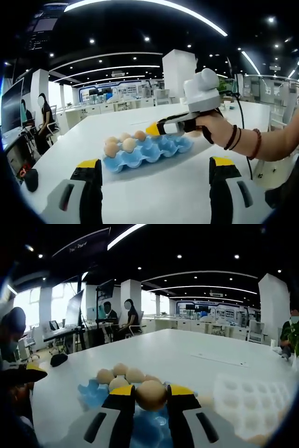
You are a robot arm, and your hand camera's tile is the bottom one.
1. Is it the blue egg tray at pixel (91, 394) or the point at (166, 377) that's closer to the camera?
blue egg tray at pixel (91, 394)
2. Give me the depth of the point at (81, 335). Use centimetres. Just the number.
62
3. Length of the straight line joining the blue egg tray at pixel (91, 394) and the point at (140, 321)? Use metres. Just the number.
2.32
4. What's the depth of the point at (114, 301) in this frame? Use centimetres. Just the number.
490
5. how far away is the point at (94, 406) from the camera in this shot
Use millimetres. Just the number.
123
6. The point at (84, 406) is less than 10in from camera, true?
yes
